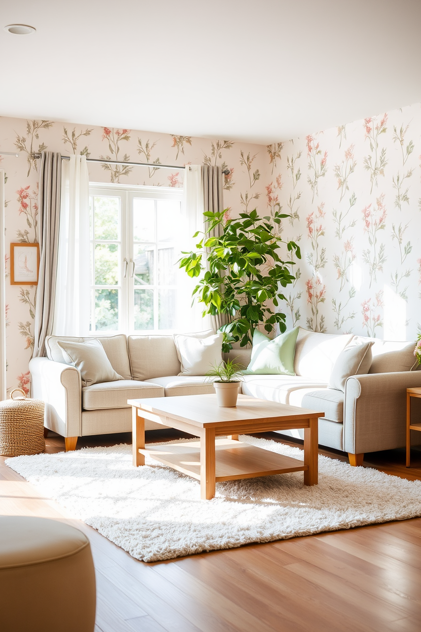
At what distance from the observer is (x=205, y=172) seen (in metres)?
6.46

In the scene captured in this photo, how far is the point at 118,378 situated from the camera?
5503 mm

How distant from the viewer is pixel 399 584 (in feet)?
8.47

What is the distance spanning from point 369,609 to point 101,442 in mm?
3356

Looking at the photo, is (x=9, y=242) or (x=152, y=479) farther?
(x=9, y=242)

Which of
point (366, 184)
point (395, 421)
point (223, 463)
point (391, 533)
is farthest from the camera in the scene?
point (366, 184)

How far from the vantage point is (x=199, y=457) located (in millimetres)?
4094

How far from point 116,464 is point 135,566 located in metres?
1.74

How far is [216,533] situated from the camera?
309 centimetres

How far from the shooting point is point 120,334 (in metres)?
5.91

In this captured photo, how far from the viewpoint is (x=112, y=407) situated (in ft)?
16.7

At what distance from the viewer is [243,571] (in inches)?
106

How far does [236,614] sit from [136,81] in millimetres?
3541

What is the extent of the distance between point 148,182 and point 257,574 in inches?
171

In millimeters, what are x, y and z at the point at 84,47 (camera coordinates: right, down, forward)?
(-731, -1558, 3894)

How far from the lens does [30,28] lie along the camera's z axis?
360cm

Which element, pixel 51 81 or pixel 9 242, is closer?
pixel 51 81

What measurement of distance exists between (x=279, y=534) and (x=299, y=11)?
258 centimetres

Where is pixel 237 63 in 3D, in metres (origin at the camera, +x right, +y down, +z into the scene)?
(0.17, -1.58, 4.21)

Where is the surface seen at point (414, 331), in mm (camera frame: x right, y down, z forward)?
(1593, 124, 5210)

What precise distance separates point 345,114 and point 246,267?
1520 millimetres

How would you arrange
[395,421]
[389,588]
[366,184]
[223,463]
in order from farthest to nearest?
[366,184], [395,421], [223,463], [389,588]

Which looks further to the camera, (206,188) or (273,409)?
(206,188)
